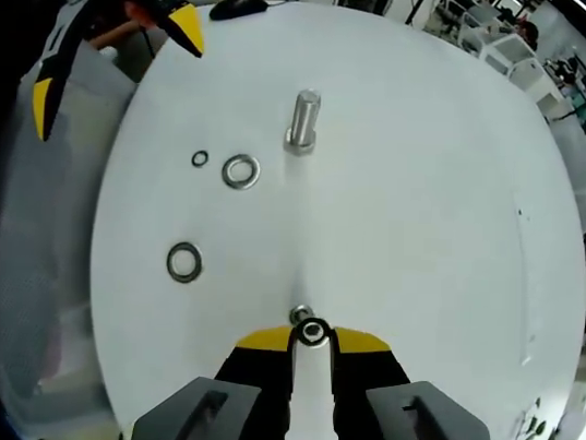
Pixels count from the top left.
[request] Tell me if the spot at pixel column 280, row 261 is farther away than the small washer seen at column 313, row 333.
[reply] Yes
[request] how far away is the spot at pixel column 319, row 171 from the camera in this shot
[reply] The depth of the spot at pixel column 319, row 171 is 0.217 metres.
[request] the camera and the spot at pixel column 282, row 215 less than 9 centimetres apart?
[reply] No
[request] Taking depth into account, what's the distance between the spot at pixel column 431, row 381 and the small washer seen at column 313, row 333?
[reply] A straight line from the spot at pixel column 431, row 381 to the small washer seen at column 313, row 333 would be 0.175 metres long.
